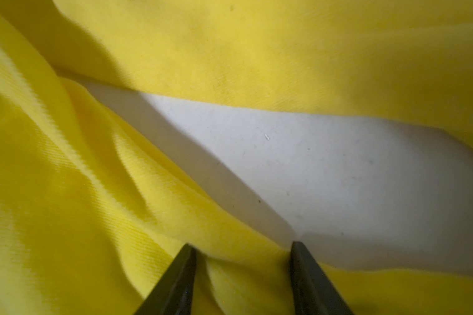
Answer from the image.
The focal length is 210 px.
TCP aim correction toward the yellow cloth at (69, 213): Left: 7.8 centimeters, up: 1.4 centimeters.
jaw tips to the yellow cloth forward along the approach axis: 1.1 centimeters.
